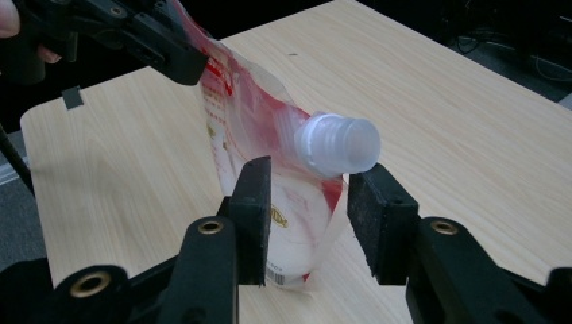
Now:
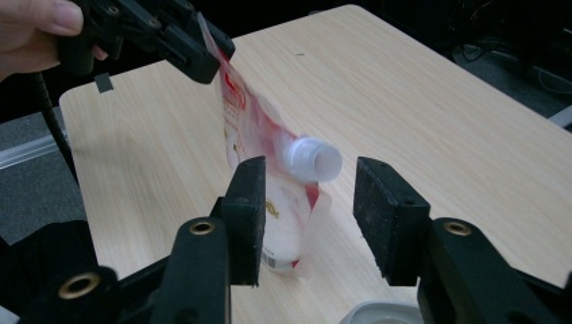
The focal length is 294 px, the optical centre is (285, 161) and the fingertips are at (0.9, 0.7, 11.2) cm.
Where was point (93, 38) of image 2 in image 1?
[37, 36]
